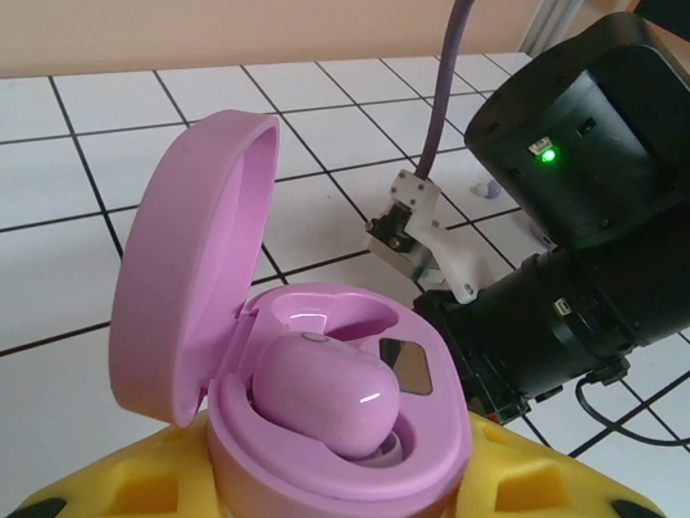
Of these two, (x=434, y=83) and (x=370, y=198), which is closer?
(x=370, y=198)

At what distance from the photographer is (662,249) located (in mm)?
197

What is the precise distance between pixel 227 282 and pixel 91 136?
1.291ft

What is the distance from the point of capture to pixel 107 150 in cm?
41.7

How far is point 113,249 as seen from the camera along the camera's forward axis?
1.145 feet

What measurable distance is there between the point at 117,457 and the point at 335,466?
0.032 m

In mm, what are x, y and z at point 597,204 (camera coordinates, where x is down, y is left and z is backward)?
(-20, -90, -186)

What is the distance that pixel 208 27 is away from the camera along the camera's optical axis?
1.740ft

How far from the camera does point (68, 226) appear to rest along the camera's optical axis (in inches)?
13.88

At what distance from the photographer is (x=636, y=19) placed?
0.581 feet

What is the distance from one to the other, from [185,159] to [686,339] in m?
0.497

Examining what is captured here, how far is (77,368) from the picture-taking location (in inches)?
11.17

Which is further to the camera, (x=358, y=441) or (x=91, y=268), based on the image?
(x=91, y=268)

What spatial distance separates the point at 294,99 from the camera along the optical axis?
549 mm

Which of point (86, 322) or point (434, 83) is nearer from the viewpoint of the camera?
point (86, 322)

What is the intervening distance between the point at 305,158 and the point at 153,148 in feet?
0.453

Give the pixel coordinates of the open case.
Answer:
(186, 271)

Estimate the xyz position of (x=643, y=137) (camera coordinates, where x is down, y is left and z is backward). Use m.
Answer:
(-0.041, -0.101, -0.176)
